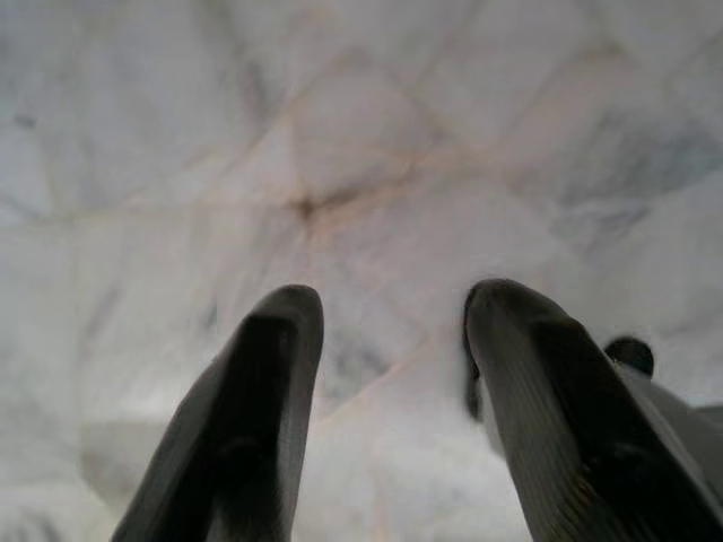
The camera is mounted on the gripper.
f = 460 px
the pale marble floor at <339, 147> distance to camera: 67.3 centimeters
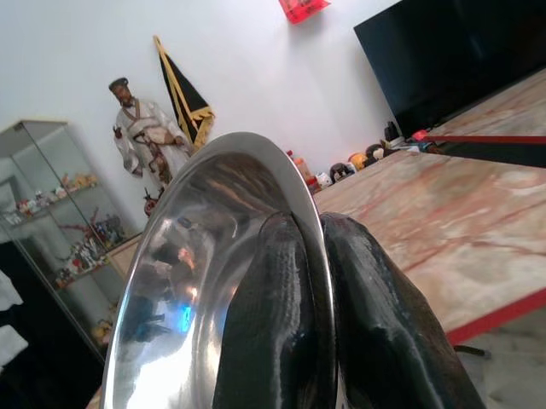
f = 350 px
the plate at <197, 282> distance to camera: 19.2 centimeters
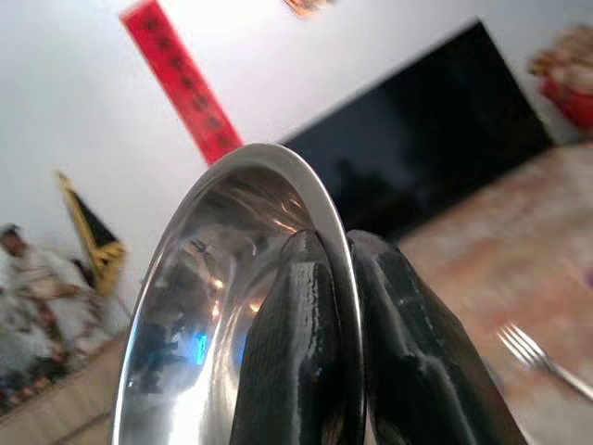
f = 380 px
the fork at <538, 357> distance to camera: 37.6 centimeters
